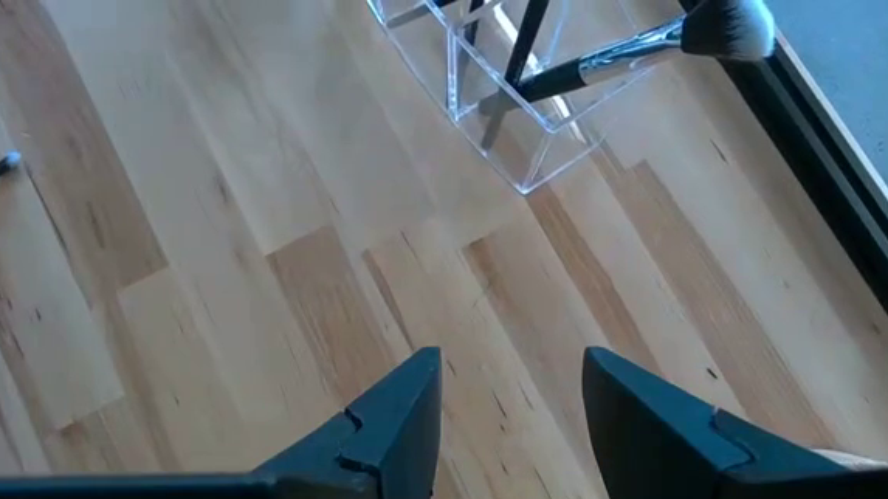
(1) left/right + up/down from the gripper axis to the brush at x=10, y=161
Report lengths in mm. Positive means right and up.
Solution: -248, 23
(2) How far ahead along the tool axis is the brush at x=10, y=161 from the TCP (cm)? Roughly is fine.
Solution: 16
